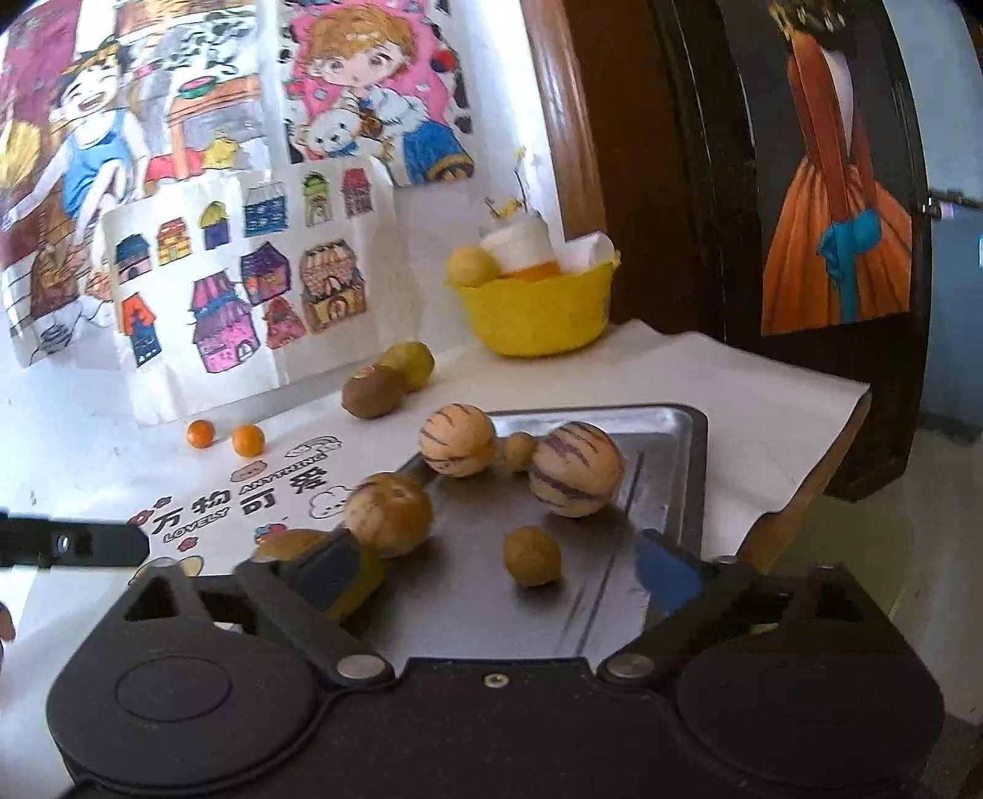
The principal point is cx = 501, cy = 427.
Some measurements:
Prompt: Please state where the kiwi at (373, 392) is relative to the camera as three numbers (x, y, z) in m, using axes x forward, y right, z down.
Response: (0.430, -0.118, -0.030)

